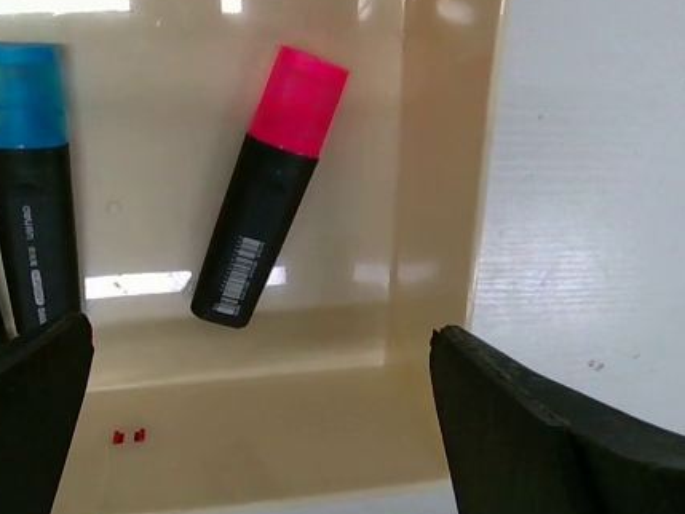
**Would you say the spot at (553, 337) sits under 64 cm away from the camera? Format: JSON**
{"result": true}

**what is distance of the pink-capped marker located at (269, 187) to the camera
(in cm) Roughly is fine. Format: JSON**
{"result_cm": 22}

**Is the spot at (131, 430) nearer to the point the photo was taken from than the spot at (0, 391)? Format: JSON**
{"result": false}

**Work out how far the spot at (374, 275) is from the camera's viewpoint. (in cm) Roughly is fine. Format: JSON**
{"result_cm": 26}

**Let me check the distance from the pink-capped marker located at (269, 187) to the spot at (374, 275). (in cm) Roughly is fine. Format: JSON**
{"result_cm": 7}

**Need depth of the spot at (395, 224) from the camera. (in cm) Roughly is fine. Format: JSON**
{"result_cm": 25}

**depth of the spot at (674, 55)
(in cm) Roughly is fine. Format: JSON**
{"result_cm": 26}

